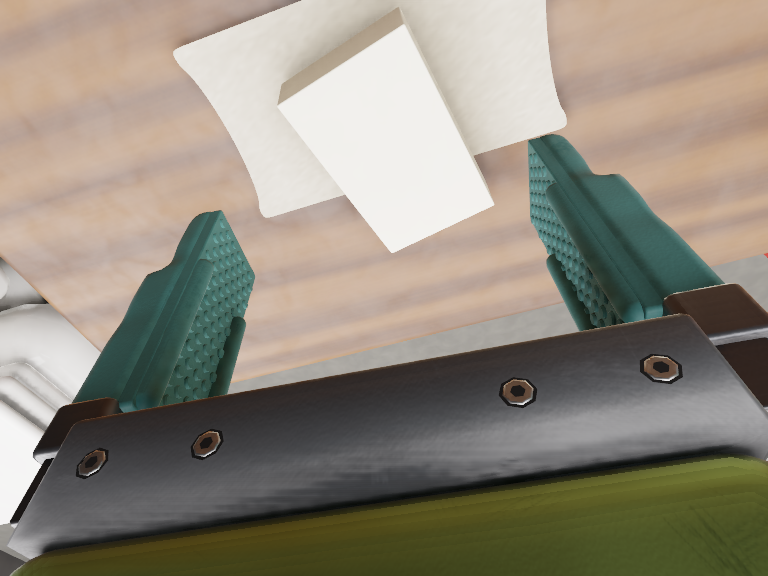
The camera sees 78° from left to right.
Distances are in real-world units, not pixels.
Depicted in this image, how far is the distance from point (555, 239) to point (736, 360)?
0.210 feet

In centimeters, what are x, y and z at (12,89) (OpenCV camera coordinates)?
(-23.0, -12.3, 29.1)

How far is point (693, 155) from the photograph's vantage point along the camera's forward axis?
13.16 inches

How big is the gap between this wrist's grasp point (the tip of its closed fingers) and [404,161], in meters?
0.147

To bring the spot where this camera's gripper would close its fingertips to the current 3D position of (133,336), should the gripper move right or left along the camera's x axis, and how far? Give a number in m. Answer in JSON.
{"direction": "left", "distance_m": 0.054}

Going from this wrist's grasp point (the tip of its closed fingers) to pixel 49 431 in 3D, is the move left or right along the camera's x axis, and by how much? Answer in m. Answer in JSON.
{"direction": "left", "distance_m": 0.060}

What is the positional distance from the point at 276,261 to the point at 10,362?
2.831 feet

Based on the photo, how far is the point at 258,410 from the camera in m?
0.068

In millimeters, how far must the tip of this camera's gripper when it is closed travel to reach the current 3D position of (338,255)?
230

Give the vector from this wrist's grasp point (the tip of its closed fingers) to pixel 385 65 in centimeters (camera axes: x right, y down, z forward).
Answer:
(0.2, -9.3, 9.5)

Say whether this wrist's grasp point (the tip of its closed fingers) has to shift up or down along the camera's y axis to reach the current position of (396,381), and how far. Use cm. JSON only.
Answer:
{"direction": "down", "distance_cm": 3.7}

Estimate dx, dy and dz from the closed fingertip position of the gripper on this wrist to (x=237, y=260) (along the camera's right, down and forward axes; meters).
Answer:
(-0.046, 0.015, 0.001)

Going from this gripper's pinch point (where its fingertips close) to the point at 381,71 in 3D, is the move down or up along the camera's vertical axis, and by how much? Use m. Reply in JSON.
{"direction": "up", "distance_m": 0.090}

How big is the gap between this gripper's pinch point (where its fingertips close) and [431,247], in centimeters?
22.9

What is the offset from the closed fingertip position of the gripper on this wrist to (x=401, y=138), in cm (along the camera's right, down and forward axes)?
(1.2, -6.4, 12.5)

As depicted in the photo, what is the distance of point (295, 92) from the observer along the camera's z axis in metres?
0.255

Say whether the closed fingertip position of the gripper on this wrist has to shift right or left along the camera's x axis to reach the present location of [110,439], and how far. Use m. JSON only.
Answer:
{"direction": "left", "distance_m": 0.039}

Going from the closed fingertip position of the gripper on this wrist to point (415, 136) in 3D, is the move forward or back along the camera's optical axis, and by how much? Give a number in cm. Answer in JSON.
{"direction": "forward", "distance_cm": 12.5}

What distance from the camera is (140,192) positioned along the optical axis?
338mm
